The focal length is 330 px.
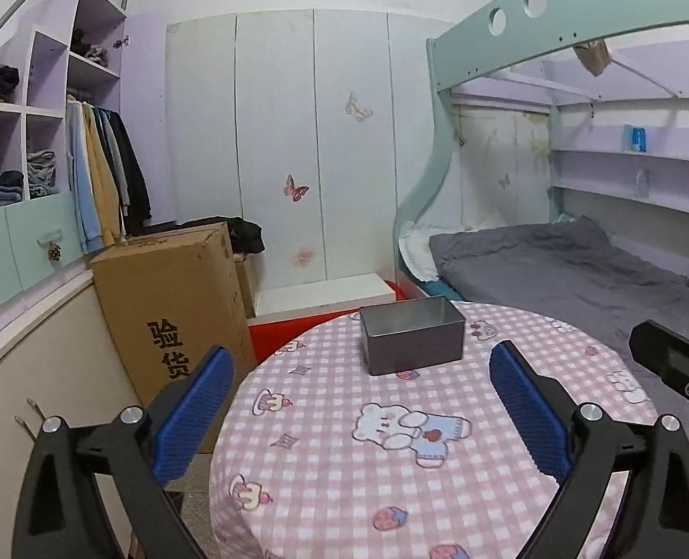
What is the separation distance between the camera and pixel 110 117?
100.5cm

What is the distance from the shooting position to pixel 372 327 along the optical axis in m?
0.520

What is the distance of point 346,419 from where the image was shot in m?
0.367

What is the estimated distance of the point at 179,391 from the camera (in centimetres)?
8.8

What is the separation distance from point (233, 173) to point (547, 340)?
1.456m

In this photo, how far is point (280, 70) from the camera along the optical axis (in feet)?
4.367

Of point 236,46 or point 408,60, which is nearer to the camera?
point 236,46

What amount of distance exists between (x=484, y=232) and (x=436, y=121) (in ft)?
2.091

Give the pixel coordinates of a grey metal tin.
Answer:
[413,344]

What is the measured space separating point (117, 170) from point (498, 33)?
1.633 metres

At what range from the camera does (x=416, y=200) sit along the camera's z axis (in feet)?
5.416

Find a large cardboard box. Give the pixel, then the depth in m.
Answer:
(174, 318), 0.906 m

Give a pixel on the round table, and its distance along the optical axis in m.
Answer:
(360, 467), 0.294 m

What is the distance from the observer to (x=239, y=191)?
1490mm

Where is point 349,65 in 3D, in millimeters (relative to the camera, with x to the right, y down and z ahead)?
(12, -1060, 1379)

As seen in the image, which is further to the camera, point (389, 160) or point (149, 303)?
point (389, 160)

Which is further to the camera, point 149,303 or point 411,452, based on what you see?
point 149,303

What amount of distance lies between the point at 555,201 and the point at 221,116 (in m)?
2.081

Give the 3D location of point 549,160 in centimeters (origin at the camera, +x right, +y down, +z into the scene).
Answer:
(134.4, -76.1, 173.6)

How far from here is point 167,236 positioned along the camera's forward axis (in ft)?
3.281
